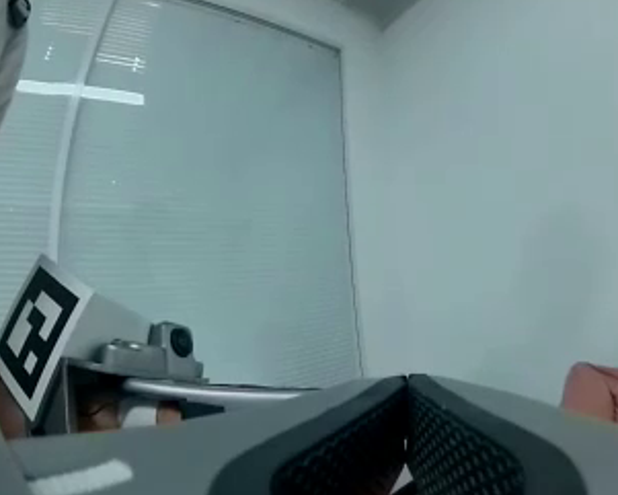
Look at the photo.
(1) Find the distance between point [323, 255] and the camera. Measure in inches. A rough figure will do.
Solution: approximately 55 inches
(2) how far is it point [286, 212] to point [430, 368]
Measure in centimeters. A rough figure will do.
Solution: approximately 97 centimeters
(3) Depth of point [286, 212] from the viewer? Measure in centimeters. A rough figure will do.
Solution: approximately 135 centimeters
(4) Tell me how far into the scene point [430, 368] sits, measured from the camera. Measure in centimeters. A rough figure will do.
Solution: approximately 133 centimeters
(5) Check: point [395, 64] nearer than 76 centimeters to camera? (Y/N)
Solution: N
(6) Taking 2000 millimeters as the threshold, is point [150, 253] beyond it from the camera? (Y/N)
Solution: N
